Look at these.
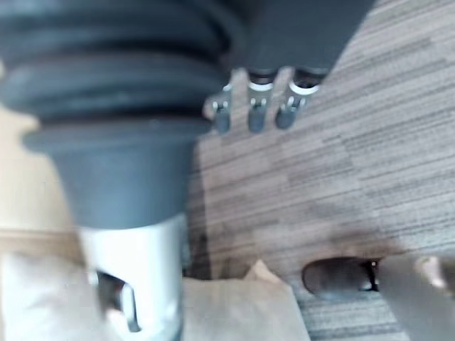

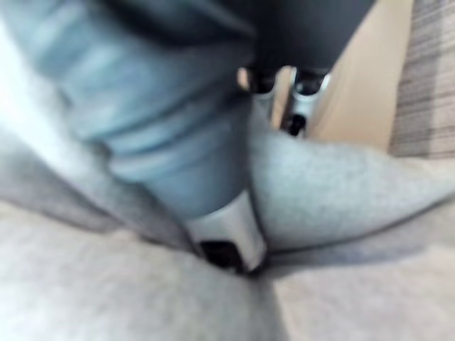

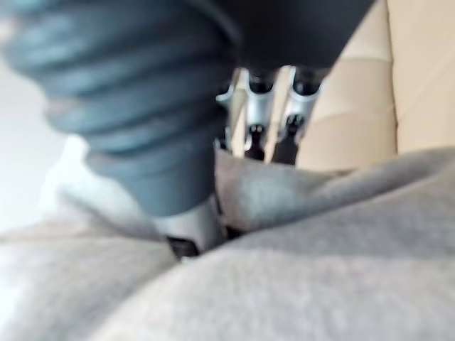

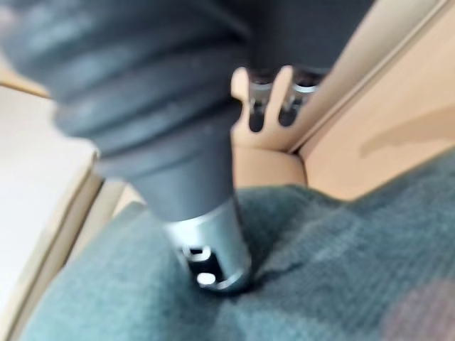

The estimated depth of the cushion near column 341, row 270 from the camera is 7.5cm.
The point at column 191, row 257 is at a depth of 7.7cm.
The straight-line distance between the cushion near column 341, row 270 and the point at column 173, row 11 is 9.1cm.
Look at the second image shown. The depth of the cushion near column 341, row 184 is 9.6cm.
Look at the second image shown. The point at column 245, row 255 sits 9.0cm from the camera.
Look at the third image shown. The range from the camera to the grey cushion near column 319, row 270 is 5.8cm.
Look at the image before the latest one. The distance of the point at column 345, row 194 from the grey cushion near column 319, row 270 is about 2.9cm.
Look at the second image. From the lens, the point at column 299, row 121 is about 12.7cm away.
